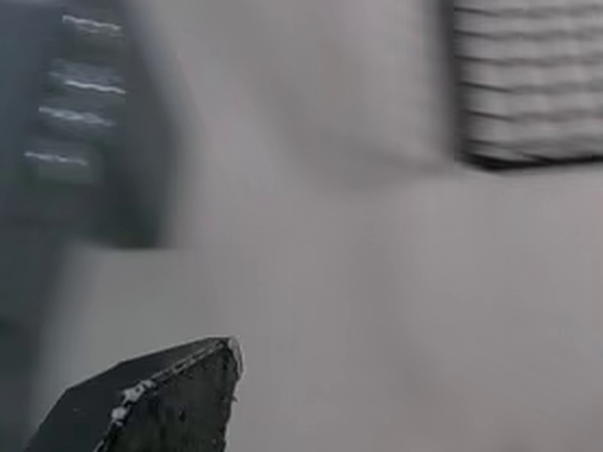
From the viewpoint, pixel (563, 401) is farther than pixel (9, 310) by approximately 2 centimetres.
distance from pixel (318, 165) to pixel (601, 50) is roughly 9 centimetres
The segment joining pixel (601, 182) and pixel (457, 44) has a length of 7 centimetres.
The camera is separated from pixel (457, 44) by 25 centimetres.
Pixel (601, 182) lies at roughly 20 centimetres from the camera.
